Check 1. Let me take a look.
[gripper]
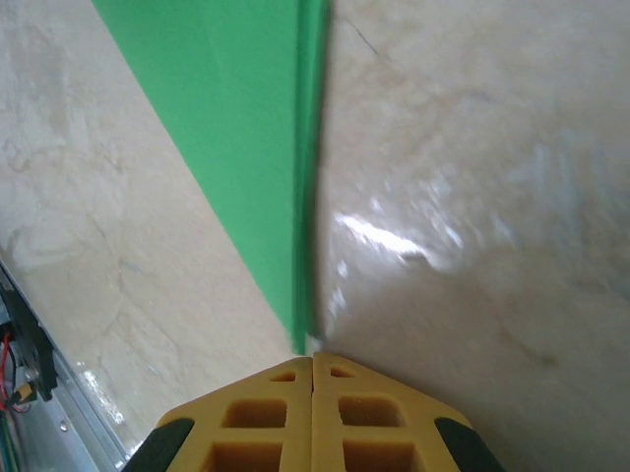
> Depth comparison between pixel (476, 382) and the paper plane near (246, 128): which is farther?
the paper plane near (246, 128)
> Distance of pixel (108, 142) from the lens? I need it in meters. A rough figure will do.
0.14 metres
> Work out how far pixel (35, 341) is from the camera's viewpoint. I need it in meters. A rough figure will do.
0.30 metres
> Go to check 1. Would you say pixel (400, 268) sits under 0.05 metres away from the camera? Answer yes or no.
no
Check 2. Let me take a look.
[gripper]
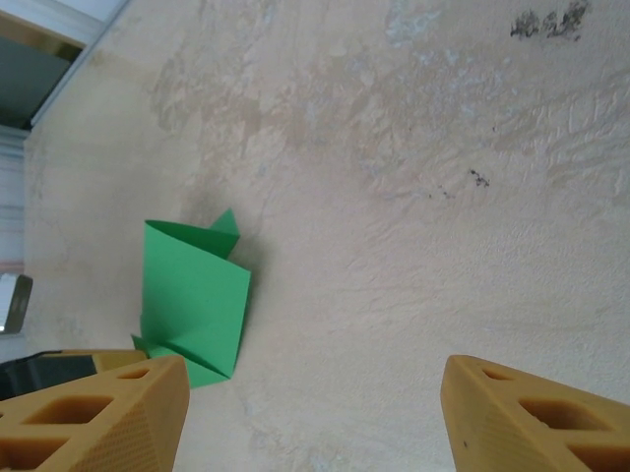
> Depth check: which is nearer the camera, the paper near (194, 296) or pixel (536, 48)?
pixel (536, 48)
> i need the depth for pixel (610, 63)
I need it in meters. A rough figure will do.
0.16 metres
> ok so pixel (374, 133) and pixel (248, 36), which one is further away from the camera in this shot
pixel (248, 36)
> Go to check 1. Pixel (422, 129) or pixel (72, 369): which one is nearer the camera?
pixel (422, 129)
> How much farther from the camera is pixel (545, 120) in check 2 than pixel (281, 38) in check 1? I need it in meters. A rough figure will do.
0.10 metres
